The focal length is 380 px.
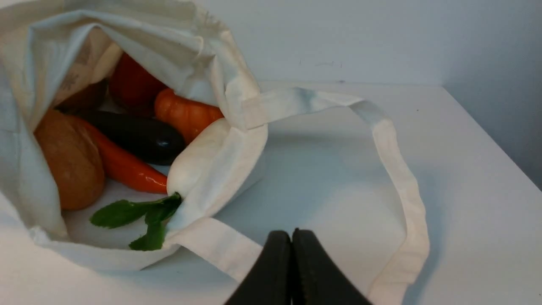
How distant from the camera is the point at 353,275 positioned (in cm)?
29.6

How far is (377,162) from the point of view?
0.427 m

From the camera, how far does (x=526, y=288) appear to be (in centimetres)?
29.6

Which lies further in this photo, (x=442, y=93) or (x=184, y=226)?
(x=442, y=93)

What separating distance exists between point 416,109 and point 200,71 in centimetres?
31.2

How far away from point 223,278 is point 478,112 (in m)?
0.570

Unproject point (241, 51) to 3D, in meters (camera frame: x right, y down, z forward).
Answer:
(-0.041, -0.150, 0.546)

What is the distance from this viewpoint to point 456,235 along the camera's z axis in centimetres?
33.9

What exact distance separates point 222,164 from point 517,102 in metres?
0.588

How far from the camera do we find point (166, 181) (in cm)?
35.6

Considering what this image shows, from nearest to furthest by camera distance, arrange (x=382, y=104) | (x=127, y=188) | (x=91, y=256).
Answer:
1. (x=91, y=256)
2. (x=127, y=188)
3. (x=382, y=104)

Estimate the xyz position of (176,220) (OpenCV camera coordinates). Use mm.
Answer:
(-72, 50, 294)

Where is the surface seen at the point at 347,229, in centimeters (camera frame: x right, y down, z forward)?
(6.8, 6.5, 33.8)

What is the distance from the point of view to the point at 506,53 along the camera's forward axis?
595 millimetres

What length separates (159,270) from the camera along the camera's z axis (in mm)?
281

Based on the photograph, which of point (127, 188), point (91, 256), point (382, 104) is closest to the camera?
point (91, 256)

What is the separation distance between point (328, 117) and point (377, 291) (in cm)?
26.6

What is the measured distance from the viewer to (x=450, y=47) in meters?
0.579

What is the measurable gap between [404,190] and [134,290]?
251mm

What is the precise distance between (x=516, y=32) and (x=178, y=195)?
0.558 meters

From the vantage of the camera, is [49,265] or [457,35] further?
[457,35]

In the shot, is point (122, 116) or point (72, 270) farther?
point (122, 116)

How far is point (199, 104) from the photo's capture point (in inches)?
15.84
